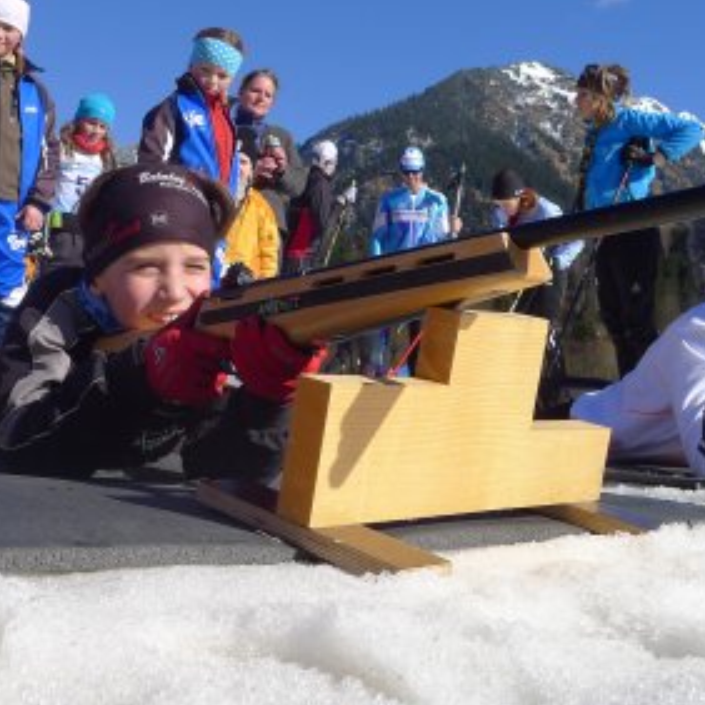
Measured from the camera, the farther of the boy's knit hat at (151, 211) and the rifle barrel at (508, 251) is the boy's knit hat.
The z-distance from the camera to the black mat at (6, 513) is 3.9ft.
